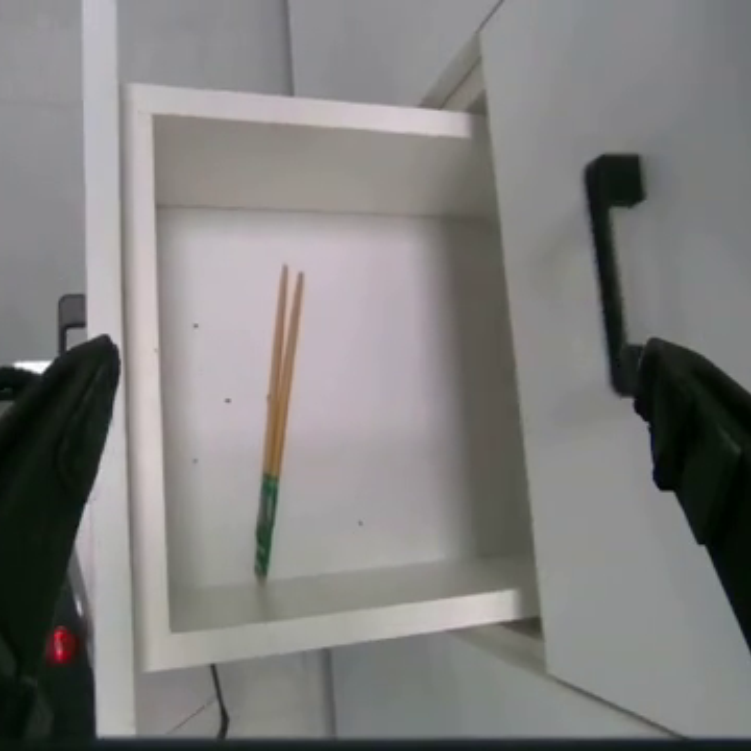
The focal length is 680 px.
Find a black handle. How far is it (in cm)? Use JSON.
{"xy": [614, 174], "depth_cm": 27.7}
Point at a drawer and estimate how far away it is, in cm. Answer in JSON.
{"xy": [334, 188], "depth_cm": 49.7}
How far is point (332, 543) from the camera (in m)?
0.51
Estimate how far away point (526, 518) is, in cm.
53.8
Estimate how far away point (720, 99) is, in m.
0.24
